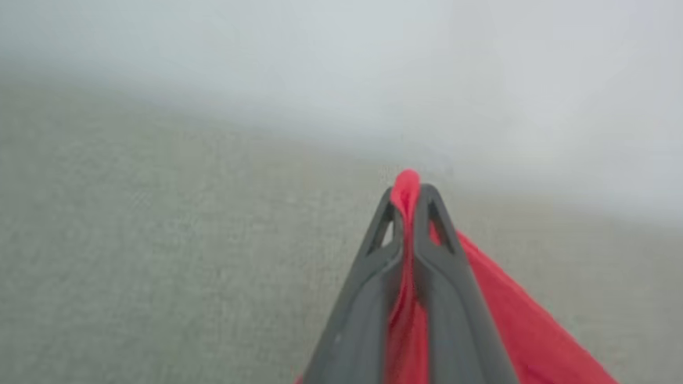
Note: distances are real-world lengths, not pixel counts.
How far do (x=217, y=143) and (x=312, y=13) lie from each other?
0.567ft

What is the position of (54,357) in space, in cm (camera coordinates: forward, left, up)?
(15.3, 10.3, -6.0)

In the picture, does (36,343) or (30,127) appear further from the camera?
(30,127)

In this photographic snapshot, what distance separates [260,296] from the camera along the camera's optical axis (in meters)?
0.188

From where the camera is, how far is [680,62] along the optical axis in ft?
1.097

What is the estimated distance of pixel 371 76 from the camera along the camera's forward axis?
393 mm

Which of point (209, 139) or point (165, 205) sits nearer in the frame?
point (165, 205)

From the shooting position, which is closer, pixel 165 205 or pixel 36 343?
pixel 36 343

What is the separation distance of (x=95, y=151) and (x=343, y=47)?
0.232 metres

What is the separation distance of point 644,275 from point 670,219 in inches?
12.46

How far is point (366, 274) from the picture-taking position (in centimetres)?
7.9

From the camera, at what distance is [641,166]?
0.431 meters

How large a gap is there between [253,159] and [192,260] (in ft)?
0.267

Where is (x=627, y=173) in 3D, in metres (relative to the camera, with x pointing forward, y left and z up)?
(0.441, -0.365, 0.024)

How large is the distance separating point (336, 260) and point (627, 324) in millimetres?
205

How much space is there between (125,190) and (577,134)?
0.435 meters

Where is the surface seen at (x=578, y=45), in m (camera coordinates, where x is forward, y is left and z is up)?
(0.339, -0.229, 0.143)

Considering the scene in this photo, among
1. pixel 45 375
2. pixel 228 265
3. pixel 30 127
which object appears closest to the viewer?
pixel 45 375

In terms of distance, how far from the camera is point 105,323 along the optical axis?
0.165 m

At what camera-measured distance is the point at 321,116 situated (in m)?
0.436

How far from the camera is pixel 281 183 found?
9.59 inches

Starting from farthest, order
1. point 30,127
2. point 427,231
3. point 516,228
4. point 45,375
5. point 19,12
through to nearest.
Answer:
point 19,12
point 516,228
point 30,127
point 45,375
point 427,231

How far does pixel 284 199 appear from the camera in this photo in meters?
0.235
